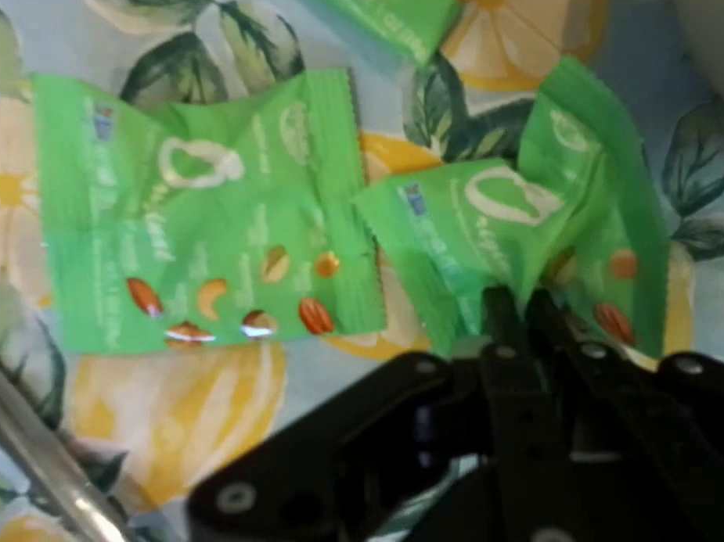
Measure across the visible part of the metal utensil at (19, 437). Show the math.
True size ≈ 1.4 cm
Opposite edges: (6, 450), (39, 419)
Size in the image = sqrt((39 - 6)^2 + (450 - 419)^2) = 45 px
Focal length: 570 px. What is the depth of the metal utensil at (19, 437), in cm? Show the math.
Depth = focal length * true size / size in the image = 570 * 1.4 / 45 = 17.7 cm
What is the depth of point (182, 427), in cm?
19.6
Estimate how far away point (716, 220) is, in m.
0.196
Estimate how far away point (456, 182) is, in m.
0.168
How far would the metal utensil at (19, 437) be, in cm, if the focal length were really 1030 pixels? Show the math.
Depth = focal length * true size / size in the image = 1030 * 1.4 / 45 = 32.0 cm
